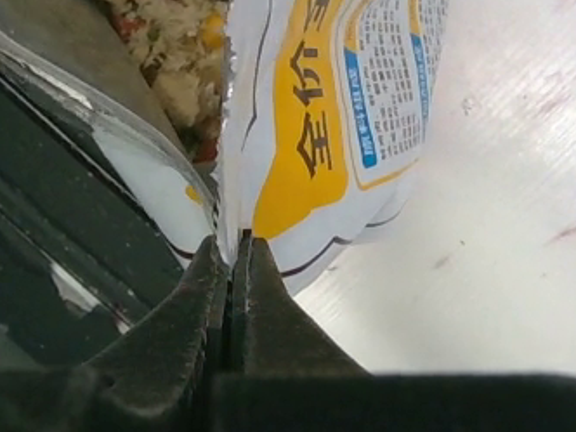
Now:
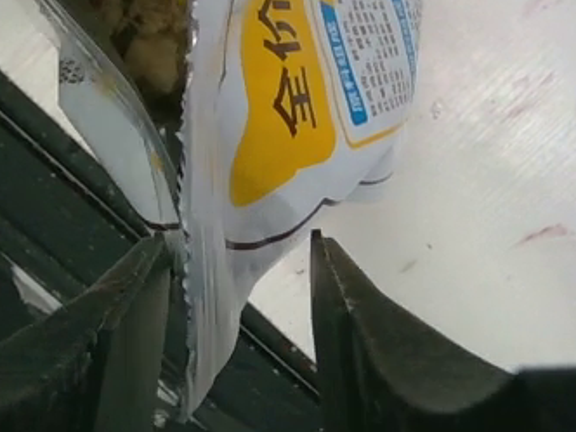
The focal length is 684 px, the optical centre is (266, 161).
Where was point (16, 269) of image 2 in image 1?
[55, 266]
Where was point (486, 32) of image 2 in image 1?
[517, 27]
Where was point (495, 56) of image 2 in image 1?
[526, 51]
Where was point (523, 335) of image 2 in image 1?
[559, 333]
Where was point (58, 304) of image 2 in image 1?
[97, 300]
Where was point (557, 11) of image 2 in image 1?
out of view
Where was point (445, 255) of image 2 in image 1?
[478, 252]
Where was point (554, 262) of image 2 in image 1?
out of view
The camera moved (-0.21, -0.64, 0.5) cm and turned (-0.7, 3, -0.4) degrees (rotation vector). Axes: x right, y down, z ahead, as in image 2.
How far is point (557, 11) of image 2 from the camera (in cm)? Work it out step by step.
Match in image 1: out of view, so can't triangulate
Estimated depth ≈ 38.5 cm
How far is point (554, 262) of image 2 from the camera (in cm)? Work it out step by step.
Match in image 1: out of view, so can't triangulate
Estimated depth ≈ 40.8 cm
